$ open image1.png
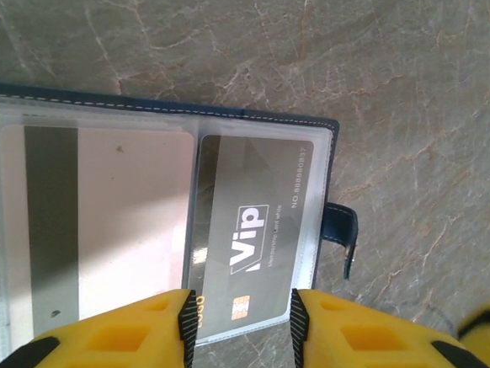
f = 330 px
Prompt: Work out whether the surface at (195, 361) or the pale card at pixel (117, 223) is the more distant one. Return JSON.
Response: {"result": "surface at (195, 361)"}

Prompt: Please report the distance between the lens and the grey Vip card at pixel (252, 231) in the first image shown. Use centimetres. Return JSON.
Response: {"result_cm": 13.9}

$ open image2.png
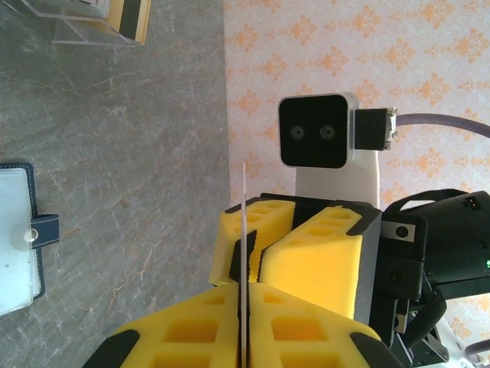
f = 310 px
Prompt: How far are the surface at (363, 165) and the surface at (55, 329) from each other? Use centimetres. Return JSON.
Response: {"result_cm": 27.3}

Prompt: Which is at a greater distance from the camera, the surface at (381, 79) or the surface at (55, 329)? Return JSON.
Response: {"result": "surface at (381, 79)"}

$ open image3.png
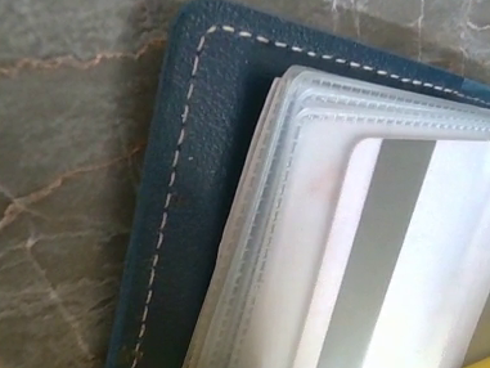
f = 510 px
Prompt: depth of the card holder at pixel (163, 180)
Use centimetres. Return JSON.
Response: {"result_cm": 7.1}

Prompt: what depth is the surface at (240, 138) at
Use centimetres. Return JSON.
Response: {"result_cm": 7.6}

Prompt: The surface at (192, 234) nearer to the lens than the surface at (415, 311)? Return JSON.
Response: {"result": true}

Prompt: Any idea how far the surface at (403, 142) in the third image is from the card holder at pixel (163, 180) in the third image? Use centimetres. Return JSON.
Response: {"result_cm": 4.3}

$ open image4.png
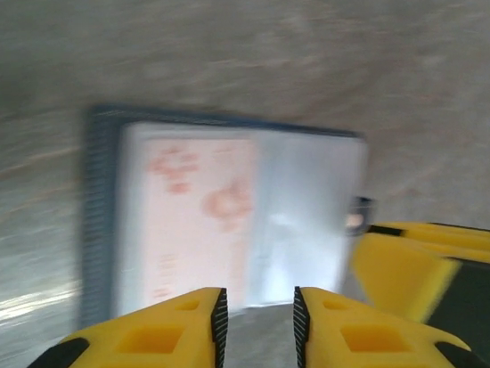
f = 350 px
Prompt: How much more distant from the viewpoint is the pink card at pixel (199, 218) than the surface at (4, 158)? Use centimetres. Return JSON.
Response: {"result_cm": 3.7}

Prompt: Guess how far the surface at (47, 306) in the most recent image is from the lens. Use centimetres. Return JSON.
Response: {"result_cm": 13.8}

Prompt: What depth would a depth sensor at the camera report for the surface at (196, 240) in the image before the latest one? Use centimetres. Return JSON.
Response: {"result_cm": 7.7}

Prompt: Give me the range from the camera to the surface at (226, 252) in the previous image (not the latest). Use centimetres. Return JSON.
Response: {"result_cm": 7.8}

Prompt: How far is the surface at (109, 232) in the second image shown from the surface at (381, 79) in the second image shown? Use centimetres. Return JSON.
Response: {"result_cm": 57.5}

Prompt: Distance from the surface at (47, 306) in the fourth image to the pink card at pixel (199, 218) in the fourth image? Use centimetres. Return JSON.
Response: {"result_cm": 6.7}

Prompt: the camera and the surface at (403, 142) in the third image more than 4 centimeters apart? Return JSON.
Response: {"result": true}

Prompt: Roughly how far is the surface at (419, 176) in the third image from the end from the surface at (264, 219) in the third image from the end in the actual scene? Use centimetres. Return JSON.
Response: {"result_cm": 58.0}

